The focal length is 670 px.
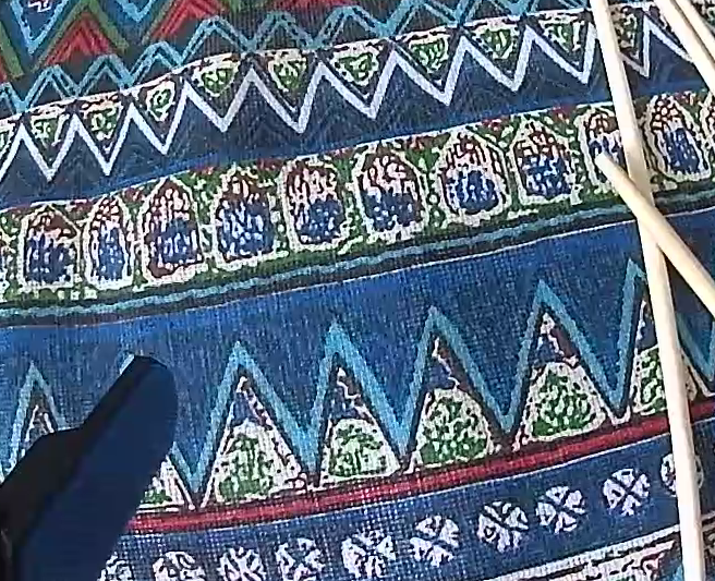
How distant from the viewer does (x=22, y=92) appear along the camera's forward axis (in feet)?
0.58

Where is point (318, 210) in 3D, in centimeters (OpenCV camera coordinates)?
(-0.9, -1.9, 16.0)

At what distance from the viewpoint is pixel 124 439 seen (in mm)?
101

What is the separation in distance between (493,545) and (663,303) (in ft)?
0.22

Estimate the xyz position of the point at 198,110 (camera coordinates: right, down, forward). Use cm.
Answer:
(-4.1, -4.5, 16.5)

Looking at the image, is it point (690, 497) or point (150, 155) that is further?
point (150, 155)

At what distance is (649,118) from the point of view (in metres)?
0.16

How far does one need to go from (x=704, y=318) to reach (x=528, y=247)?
4.7 centimetres

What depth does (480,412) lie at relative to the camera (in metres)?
0.14

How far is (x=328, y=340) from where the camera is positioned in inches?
6.02

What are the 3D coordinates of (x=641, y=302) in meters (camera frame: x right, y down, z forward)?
(0.066, 0.004, 0.148)

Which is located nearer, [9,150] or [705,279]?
[705,279]

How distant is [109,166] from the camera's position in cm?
16.9

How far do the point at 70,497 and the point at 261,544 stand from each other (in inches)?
2.66

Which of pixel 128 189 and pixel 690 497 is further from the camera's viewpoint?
pixel 128 189

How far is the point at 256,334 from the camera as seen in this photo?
154 mm

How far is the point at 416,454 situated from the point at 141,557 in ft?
0.23

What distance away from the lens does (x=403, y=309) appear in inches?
6.00

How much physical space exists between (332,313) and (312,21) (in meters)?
0.08

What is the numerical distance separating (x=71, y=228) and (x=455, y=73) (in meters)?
0.11

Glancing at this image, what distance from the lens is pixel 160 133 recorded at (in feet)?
0.55
